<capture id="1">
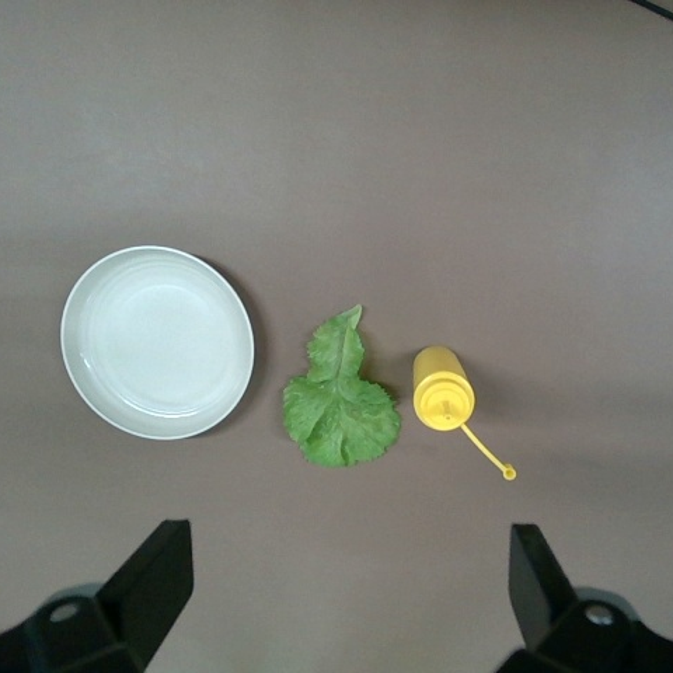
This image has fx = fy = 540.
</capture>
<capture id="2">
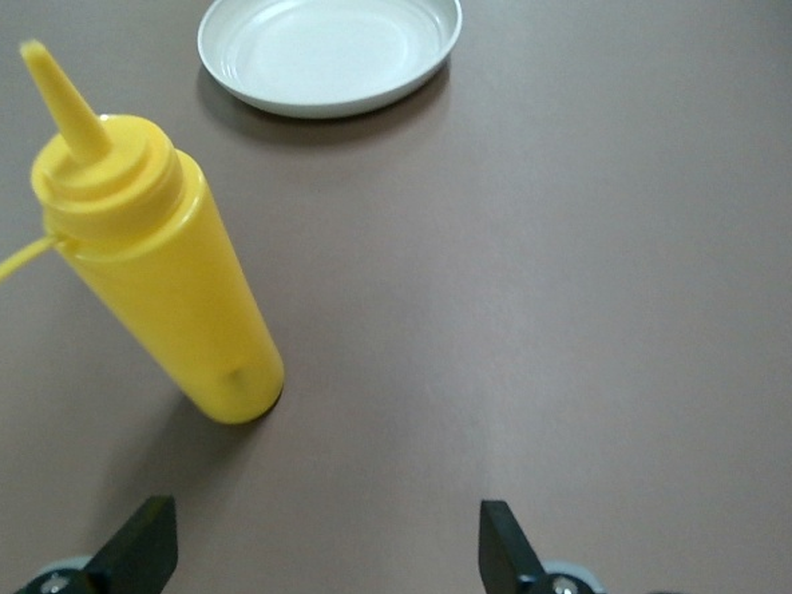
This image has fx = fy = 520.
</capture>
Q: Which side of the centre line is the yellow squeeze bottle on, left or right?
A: Left.
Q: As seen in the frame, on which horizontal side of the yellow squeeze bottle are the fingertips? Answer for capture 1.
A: Left.
